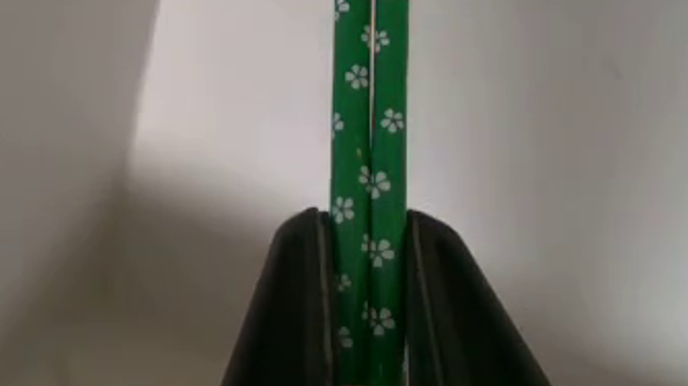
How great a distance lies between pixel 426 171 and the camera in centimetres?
28.6

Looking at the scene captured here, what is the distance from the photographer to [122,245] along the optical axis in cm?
31.8

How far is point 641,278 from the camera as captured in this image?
286 millimetres

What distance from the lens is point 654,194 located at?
0.276m

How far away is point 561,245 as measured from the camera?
0.287 m

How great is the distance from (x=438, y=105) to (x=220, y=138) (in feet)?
0.310

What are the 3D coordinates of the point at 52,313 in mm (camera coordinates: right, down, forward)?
(-123, 51, 277)

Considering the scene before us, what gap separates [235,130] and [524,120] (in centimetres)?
12.1

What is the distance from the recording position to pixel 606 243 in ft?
0.932

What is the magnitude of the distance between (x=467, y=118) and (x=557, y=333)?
0.105 m

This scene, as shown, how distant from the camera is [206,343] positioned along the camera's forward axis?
0.308 meters

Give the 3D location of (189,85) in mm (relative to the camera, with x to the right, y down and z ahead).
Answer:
(-66, -46, 292)

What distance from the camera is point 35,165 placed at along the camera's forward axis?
0.756 feet

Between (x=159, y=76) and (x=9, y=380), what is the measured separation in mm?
138

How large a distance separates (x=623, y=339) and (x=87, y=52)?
0.248 m

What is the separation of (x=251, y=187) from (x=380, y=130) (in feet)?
0.561

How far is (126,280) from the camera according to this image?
12.56 inches

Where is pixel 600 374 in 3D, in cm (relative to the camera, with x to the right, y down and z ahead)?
(11.5, 8.2, 30.0)
